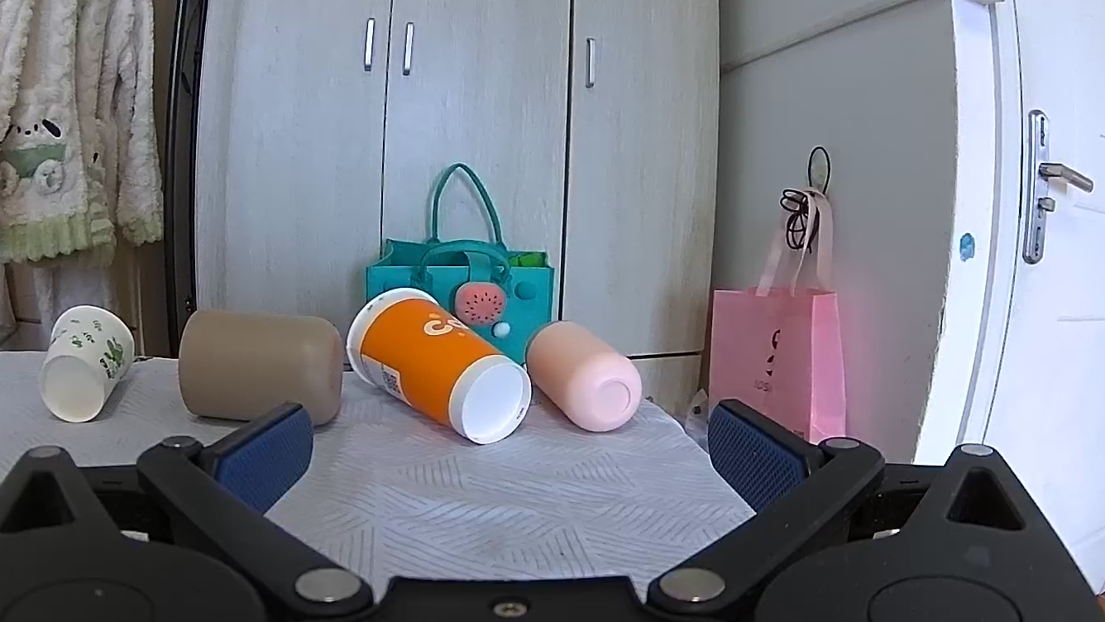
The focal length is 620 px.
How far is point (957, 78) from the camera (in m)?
0.614
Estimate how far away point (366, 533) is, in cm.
27.7
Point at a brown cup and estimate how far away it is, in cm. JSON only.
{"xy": [241, 365], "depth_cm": 37.0}
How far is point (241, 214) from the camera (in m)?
1.047
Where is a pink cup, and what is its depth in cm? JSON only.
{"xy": [594, 384], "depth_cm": 41.5}
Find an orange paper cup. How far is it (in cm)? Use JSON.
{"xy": [406, 346], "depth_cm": 42.8}
